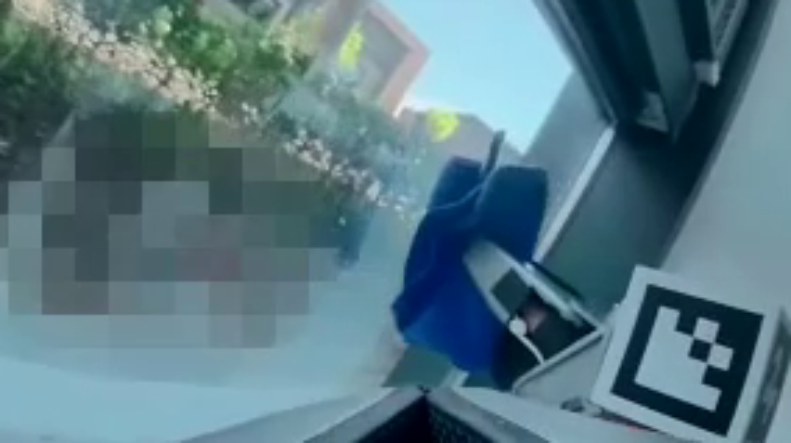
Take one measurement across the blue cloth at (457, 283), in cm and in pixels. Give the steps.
Actual size: about 12.9 cm
Opposite edges: (433, 349), (502, 166)
Apparent size = sqrt((502 - 433)^2 + (349 - 166)^2) = 196 px
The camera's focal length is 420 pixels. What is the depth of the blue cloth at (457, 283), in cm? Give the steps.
Distance = focal length * actual size / apparent size = 420 * 12.9 / 196 = 27.6 cm
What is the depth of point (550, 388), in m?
0.182
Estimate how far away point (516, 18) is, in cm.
35.8
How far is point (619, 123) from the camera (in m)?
0.477
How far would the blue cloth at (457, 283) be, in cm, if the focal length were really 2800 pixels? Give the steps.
Distance = focal length * actual size / apparent size = 2800 * 12.9 / 196 = 184.3 cm
